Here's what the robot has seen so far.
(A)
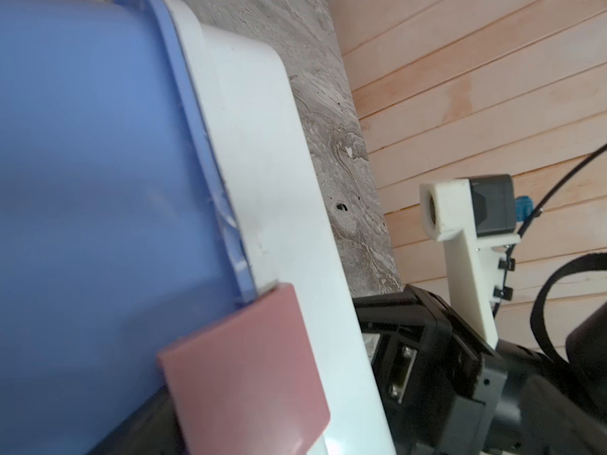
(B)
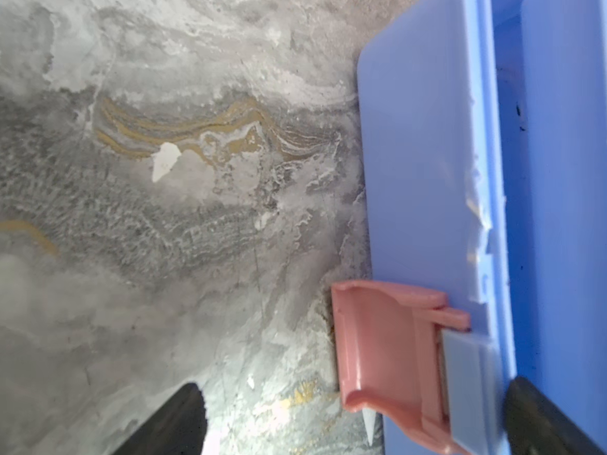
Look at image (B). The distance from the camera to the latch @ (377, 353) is 0.134 m.
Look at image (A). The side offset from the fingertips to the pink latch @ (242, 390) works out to 0.031 m left.
